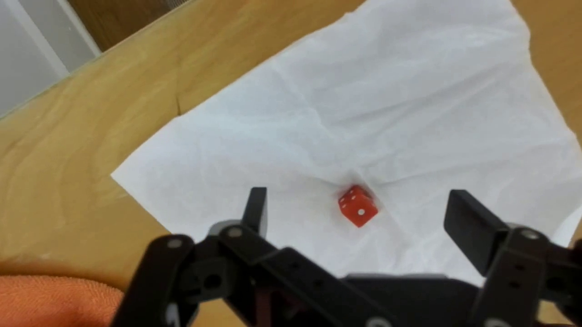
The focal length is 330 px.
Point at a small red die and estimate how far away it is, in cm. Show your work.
Location: (358, 207)
Edges: (345, 191), (370, 220)
Span in pixels = √((370 − 345)² + (220 − 191)²) = 38 px
True span ≈ 2.0 cm
Depth = focal length × true span ÷ span in pixels = 330 × 2.0 ÷ 38 = 17.4 cm
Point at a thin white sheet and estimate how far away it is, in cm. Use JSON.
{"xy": [431, 104], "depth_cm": 17.5}
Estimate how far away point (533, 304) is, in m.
0.08
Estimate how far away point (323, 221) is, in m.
0.20
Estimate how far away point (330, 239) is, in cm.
20.2
